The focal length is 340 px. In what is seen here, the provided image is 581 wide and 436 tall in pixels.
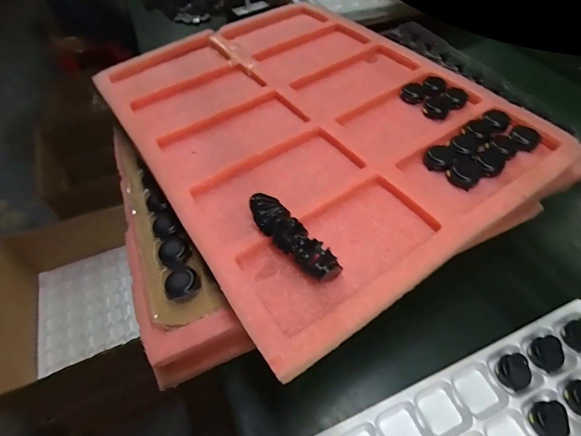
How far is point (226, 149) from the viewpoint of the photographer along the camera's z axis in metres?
0.391

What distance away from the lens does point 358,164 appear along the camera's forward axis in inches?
13.49

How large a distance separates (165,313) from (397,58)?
1.398ft

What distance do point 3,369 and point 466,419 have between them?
1.129 meters

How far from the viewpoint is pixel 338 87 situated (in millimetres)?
436

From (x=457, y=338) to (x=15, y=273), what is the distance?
0.971 meters

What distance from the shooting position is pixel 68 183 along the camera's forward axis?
108.2 centimetres

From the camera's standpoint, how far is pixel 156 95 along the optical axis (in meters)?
0.446

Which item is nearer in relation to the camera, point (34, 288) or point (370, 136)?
point (370, 136)

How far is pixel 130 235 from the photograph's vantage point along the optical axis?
35.2 centimetres

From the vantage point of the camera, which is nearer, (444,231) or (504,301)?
(444,231)

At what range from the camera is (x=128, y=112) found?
41.8cm

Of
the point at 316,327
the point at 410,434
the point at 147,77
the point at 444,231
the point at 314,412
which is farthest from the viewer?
the point at 147,77

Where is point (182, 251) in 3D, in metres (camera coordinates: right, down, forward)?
(-0.103, 0.032, 0.328)

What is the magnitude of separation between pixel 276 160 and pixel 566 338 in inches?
13.95

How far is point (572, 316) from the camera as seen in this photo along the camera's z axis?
0.346 m

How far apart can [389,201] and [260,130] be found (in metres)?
0.177

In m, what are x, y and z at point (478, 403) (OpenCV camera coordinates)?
(0.180, 0.176, 0.319)

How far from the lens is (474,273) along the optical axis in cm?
41.5

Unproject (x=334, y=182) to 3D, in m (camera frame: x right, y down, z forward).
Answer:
(0.045, -0.036, 0.341)

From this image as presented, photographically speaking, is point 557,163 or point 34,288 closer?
point 557,163

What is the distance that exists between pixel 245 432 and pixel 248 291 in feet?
0.558

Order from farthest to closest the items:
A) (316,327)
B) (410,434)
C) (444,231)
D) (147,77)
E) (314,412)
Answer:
(147,77) → (314,412) → (410,434) → (444,231) → (316,327)
